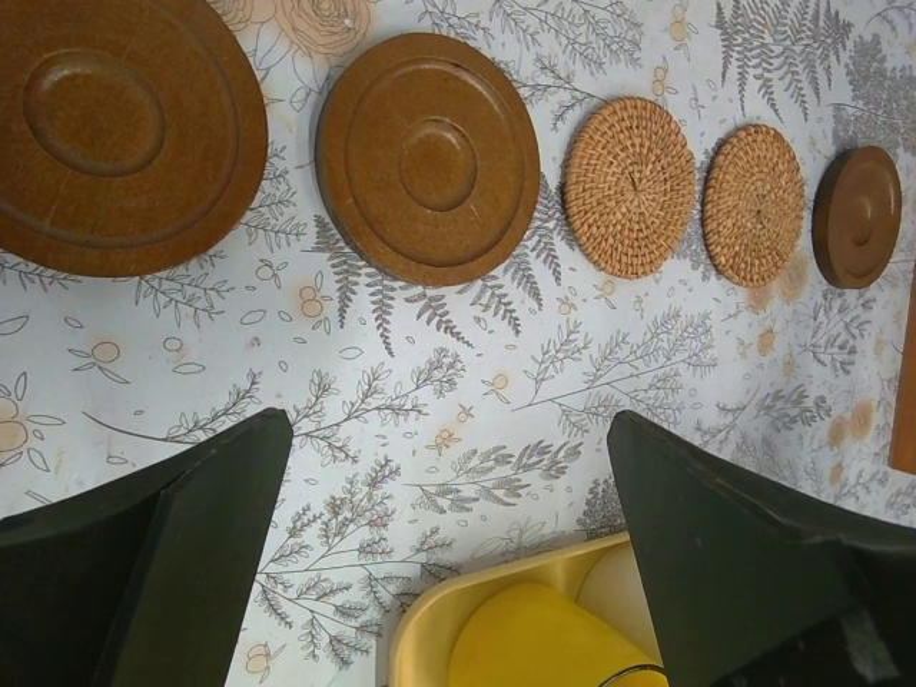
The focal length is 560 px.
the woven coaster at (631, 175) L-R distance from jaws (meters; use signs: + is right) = +0.10
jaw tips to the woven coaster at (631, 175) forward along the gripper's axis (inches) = 8
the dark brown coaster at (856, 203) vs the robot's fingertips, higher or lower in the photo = higher
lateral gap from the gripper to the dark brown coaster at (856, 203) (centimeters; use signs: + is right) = +31
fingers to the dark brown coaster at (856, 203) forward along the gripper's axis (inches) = 11
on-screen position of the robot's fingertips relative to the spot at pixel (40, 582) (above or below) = above
